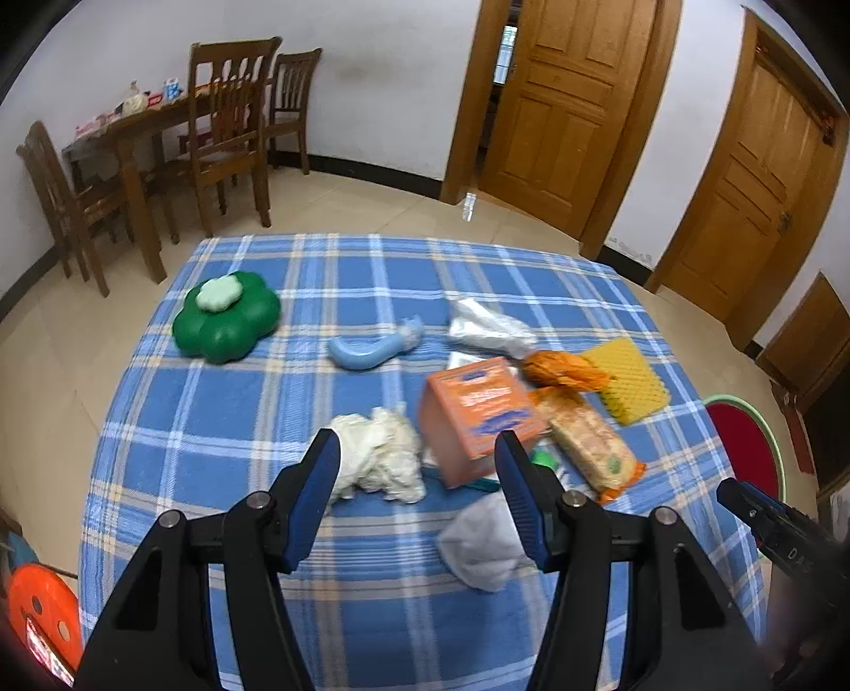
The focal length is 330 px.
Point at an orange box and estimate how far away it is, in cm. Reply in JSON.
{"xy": [467, 404], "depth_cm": 14.7}
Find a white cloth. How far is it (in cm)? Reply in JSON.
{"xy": [482, 548], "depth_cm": 12.5}
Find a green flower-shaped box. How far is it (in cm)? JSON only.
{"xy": [222, 337], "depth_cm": 20.4}
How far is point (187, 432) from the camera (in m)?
0.174
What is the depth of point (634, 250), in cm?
149.2
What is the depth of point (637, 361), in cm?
26.0
